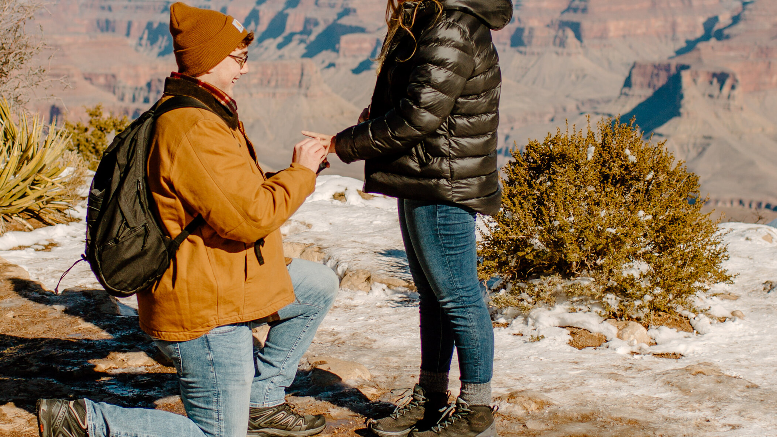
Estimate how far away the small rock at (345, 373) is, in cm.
513.7
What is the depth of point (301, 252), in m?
7.941
